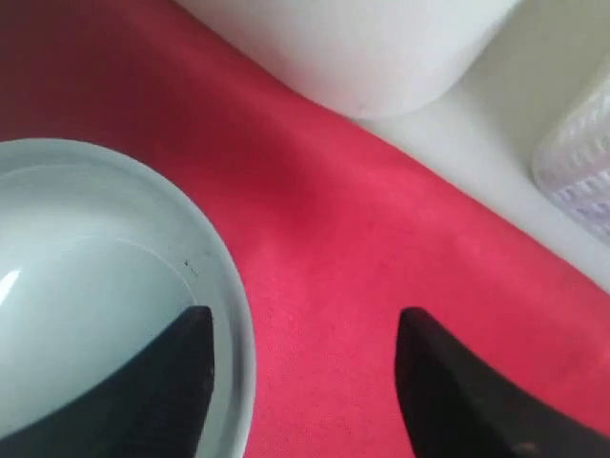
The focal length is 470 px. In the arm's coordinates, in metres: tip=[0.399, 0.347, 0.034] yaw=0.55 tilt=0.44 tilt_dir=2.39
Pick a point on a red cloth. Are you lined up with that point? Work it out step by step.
Red cloth: at (362, 239)
Spot straight below the gripper: (321, 313)
Error right in the image: about 0.014 m
Error up in the image: about 0.027 m
Image right, in the arm's axes = (cos(yaw), sin(yaw)) = (cos(0.55), sin(0.55)) = (0.853, 0.523)
Image up, in the arm's axes = (-sin(yaw), cos(yaw)) = (-0.523, 0.853)
Move = error right * image right + error up * image up = 0.014 * (0.853, 0.523) + 0.027 * (-0.523, 0.853) = (-0.002, 0.030) m
Target = tip + move = (0.399, 0.347) + (-0.002, 0.030) = (0.397, 0.377) m
Length of the move = sqrt((-0.002)^2 + 0.030^2) = 0.030 m
Lined up (within 0.02 m)? 0.030 >= 0.02, so no
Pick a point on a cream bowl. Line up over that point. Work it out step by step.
Cream bowl: at (86, 286)
Spot straight below the gripper: (321, 313)
Error right in the image: about -0.085 m
Error up in the image: about 0.009 m
Image right, in the arm's axes = (cos(yaw), sin(yaw)) = (cos(0.55), sin(0.55)) = (0.853, 0.523)
Image up, in the arm's axes = (-sin(yaw), cos(yaw)) = (-0.523, 0.853)
Move = error right * image right + error up * image up = -0.085 * (0.853, 0.523) + 0.009 * (-0.523, 0.853) = (-0.077, -0.037) m
Target = tip + move = (0.399, 0.347) + (-0.077, -0.037) = (0.322, 0.310) m
Length of the move = sqrt((-0.077)^2 + (-0.037)^2) = 0.085 m
Already lined up (within 0.02 m)? 0.085 >= 0.02, so no
